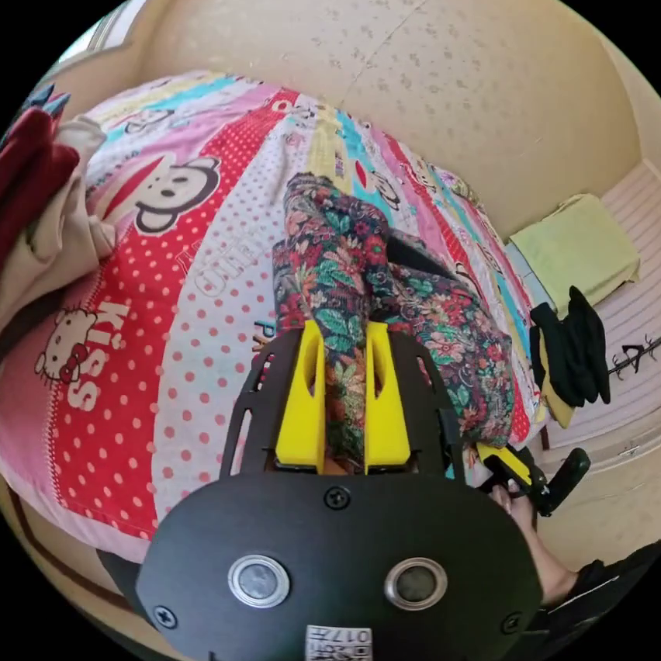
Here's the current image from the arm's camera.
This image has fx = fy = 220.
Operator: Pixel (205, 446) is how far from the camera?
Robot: Looks like 16 centimetres.
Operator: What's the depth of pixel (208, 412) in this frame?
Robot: Somewhere near 17 centimetres.
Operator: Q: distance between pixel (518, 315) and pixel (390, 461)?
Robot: Looks like 106 centimetres.
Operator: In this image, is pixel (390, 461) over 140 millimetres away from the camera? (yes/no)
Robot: No.
